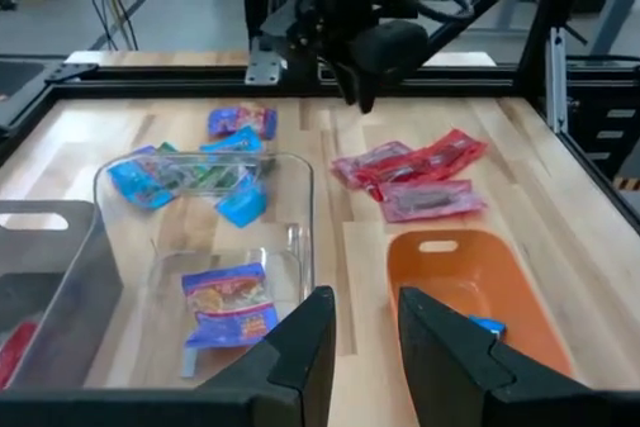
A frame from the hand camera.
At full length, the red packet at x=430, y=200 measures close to 10.8 cm.
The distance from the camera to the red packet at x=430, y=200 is 45.8 cm.
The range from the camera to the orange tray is 36.8 cm.
